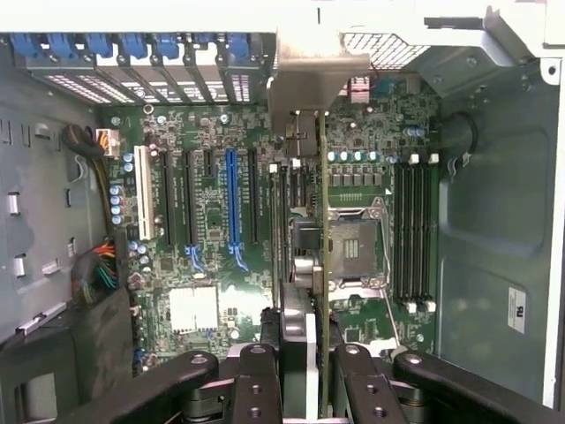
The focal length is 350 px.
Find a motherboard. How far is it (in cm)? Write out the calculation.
Location: (200, 203)
Endpoints: (126, 235), (436, 216)
Apparent size = sqrt((436 - 126)^2 + (235 - 216)^2) = 311 px
Actual size: about 30.6 cm
Distance from the camera = focal length * actual size / apparent size = 350 * 30.6 / 311 = 34.4 cm
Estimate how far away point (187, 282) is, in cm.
33.8
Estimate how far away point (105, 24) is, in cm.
17.3
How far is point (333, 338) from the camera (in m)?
0.120
